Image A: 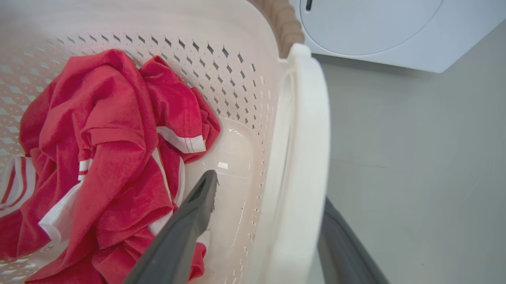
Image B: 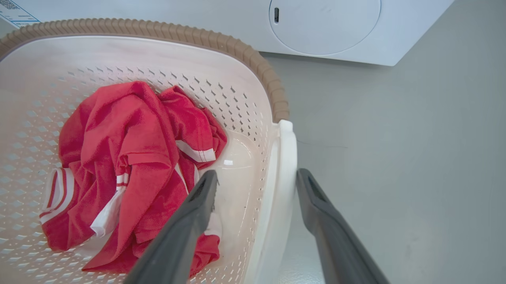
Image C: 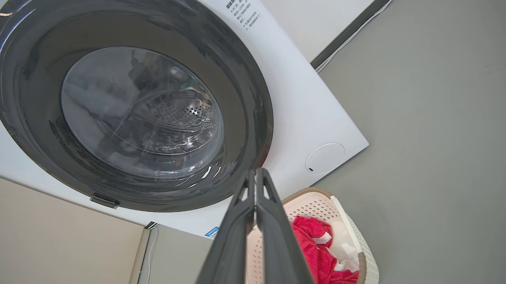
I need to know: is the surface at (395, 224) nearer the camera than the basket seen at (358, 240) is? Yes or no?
No.

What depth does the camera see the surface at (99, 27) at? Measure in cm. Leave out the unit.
25.4

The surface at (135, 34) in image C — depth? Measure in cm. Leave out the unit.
26.4

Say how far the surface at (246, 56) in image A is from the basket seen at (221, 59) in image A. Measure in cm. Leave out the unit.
2.4

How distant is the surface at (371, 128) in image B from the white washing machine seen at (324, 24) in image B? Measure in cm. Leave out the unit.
14.4

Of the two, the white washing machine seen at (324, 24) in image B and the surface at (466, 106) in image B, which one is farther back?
surface at (466, 106) in image B

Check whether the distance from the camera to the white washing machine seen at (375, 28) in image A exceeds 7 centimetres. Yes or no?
Yes.

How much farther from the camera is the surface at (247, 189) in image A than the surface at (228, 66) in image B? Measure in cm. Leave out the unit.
5.8

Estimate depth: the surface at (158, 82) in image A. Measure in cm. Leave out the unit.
16.8

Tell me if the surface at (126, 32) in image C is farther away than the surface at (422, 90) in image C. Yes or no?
No.

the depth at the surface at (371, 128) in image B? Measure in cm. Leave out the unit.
24.1

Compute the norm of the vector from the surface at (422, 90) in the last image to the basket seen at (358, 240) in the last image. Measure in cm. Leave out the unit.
42.5

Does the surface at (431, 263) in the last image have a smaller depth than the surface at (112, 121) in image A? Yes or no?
No.

